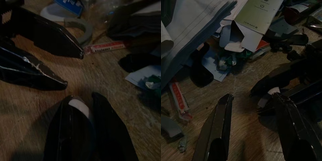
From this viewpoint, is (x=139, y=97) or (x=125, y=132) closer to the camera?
(x=125, y=132)

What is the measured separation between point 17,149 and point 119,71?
0.403 ft

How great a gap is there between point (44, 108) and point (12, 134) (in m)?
0.033

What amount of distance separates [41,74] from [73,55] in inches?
1.96

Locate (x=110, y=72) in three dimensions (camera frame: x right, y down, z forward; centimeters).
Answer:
(3.3, -0.9, 15.3)

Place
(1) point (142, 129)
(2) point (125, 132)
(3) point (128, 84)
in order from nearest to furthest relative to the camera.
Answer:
(2) point (125, 132), (1) point (142, 129), (3) point (128, 84)

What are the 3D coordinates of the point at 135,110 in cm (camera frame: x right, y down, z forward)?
(4.7, 2.6, 12.1)

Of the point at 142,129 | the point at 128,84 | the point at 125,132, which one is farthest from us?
the point at 128,84

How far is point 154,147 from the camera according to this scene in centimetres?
10.2

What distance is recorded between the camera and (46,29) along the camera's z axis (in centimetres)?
12.1

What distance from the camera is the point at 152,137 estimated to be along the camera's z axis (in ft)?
0.353

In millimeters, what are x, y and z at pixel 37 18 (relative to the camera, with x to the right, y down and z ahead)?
(-39, -55, 119)

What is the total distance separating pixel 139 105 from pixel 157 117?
0.053ft

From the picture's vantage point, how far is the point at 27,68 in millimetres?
81

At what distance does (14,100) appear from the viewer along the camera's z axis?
13.1 centimetres

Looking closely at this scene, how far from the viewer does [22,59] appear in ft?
0.262

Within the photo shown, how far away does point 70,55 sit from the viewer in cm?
12.8

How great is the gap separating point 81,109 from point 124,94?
60mm

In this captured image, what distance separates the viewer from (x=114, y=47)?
0.176 metres

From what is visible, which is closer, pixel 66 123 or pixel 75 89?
pixel 66 123

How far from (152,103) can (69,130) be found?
88 millimetres

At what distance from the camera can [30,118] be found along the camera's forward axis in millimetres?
119
